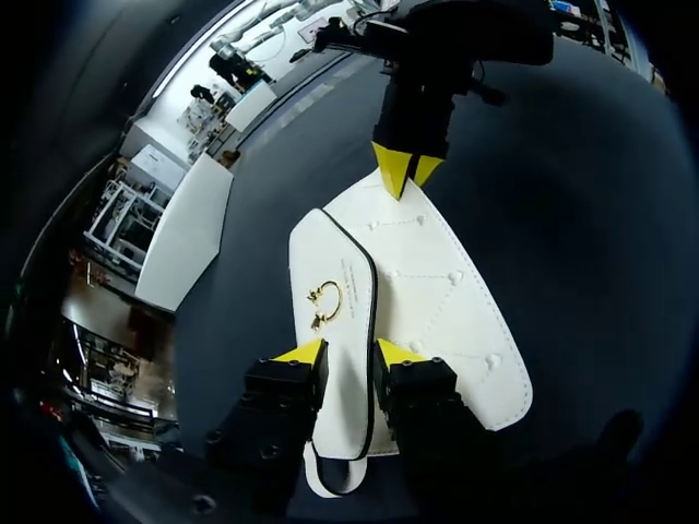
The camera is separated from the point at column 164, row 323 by 264.6 cm.
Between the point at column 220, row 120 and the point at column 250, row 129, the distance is 429.8 cm.
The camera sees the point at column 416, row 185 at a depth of 15.8 cm.
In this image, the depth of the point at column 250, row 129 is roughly 100.4 cm.
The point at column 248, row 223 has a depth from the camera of 42.3 cm.
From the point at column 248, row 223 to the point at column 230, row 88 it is 502.5 cm.
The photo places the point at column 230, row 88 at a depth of 331.5 cm.
